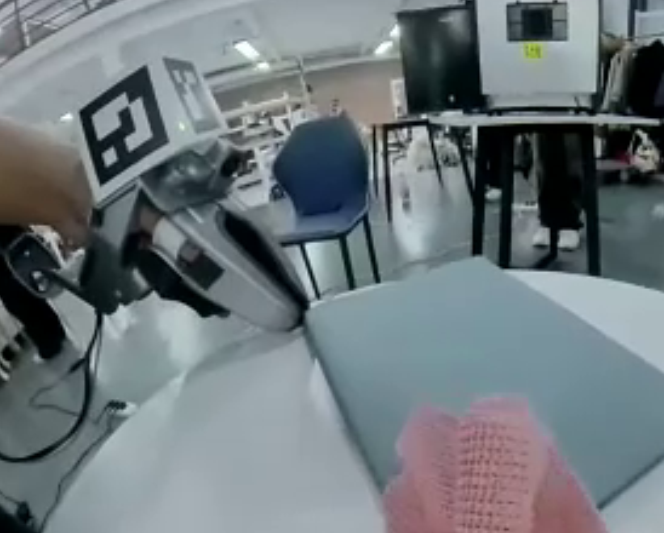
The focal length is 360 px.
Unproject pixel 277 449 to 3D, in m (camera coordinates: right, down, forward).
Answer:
(-0.034, 0.094, 0.187)

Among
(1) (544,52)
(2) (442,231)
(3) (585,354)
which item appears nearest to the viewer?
(3) (585,354)

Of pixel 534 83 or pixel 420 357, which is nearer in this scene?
pixel 420 357

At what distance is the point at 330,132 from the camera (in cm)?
175.2

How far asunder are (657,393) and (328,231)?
1.399m

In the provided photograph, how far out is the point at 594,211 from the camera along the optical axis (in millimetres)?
1221

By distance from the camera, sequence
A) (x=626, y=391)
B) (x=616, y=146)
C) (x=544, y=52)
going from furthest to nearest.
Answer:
(x=616, y=146), (x=544, y=52), (x=626, y=391)

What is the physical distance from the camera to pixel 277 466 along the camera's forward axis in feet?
0.576

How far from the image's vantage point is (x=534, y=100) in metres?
1.230

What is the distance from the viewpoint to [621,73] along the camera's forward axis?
2.715 metres

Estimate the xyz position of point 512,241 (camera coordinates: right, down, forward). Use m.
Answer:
(1.088, -0.201, 2.110)

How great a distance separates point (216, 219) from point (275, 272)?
0.054m

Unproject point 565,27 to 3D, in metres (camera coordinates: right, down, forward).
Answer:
(0.698, -0.886, 1.036)

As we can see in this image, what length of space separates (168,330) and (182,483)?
229.5cm

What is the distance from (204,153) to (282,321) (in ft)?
0.412

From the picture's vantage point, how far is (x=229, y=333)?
1.988 metres

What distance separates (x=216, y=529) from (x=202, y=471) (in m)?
0.041

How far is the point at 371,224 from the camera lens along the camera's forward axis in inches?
118.93

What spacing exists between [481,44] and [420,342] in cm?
139.4

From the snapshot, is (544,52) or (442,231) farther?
(442,231)

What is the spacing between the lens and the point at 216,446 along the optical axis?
20.3 centimetres

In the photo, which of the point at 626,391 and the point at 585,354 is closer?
the point at 626,391

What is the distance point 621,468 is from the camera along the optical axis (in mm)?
99
